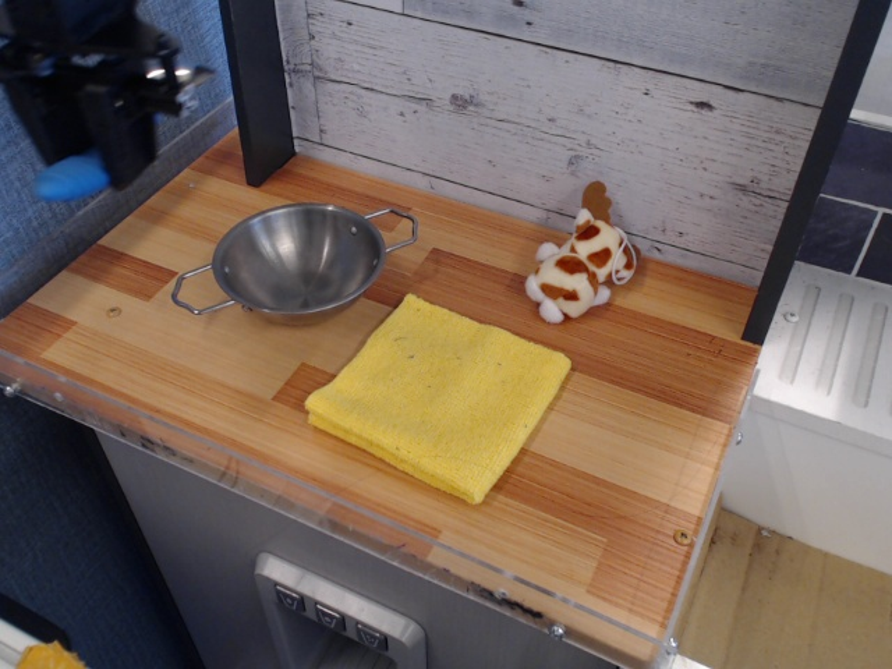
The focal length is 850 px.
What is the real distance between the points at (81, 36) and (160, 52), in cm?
3.4
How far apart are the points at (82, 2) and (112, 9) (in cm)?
1.8
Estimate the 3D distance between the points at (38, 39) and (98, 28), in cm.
2.2
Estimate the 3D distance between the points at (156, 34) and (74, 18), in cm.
2.9
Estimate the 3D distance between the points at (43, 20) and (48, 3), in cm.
0.8
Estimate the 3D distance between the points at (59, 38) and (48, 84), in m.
0.033
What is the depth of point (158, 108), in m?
0.337
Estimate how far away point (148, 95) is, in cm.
33.4
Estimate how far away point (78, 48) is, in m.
0.320
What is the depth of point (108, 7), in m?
0.332
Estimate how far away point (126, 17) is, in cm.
33.5
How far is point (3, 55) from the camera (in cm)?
35.1
